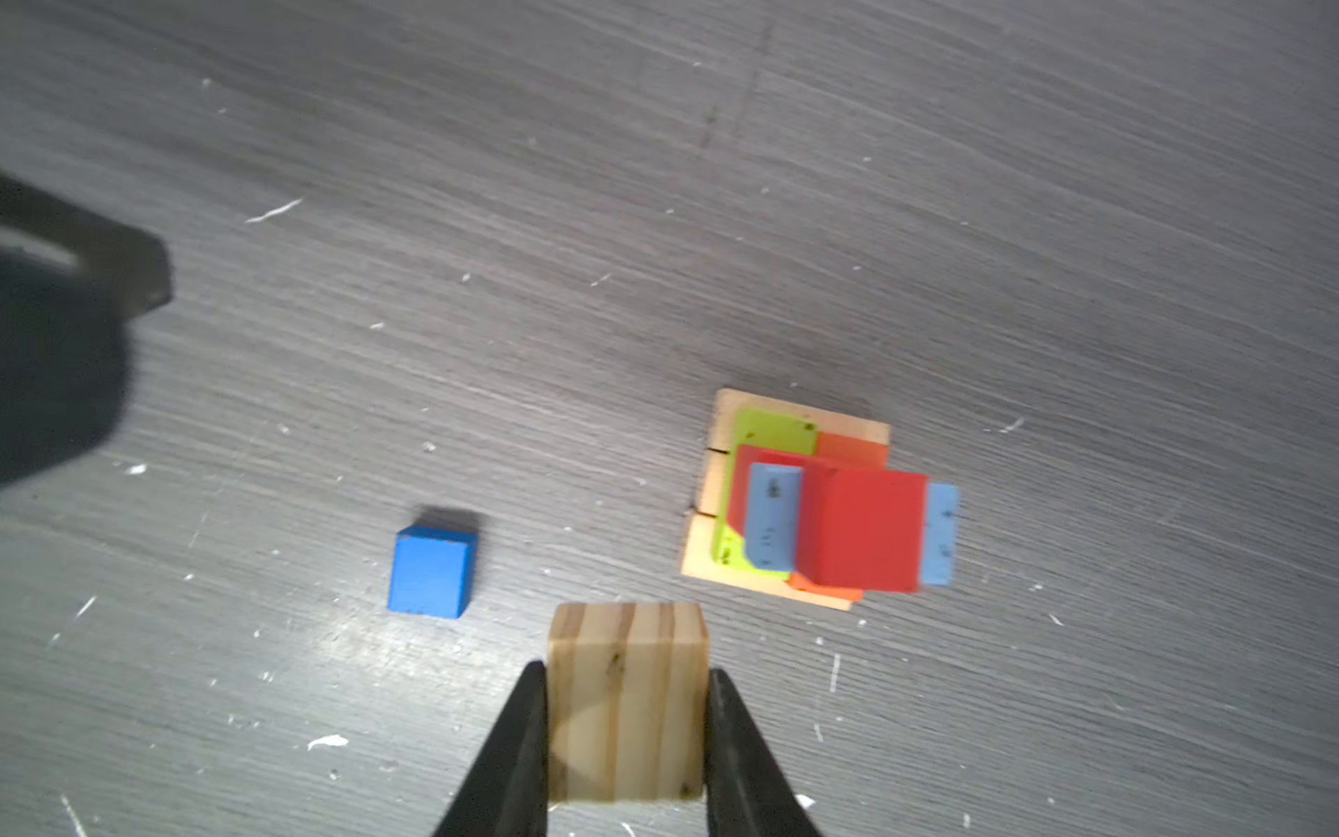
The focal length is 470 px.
1. If the image were rotated by two quarter turns, would the blue cube seen at (434, 553) sit on the left or right?
right
2. Sliding the blue cube seen at (434, 553) straight sideways out of the frame, which way is the shorter trip, right or left?
left
